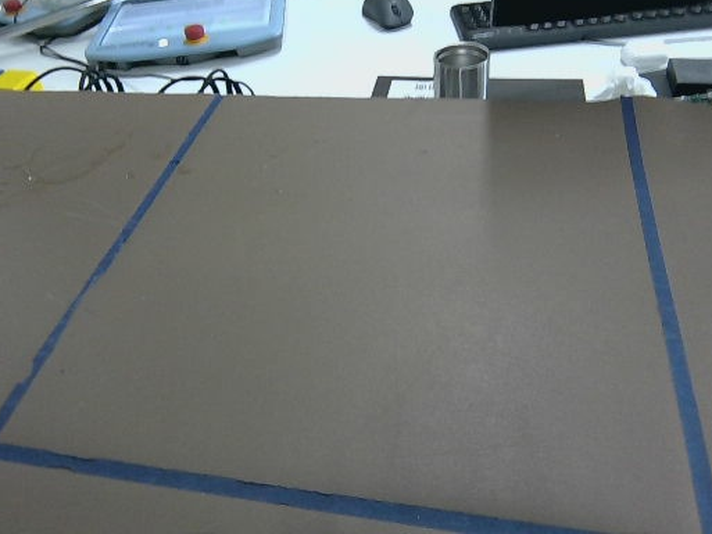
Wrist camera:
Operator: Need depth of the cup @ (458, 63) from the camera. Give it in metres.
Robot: around 0.650 m
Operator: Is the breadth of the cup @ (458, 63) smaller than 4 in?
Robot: yep
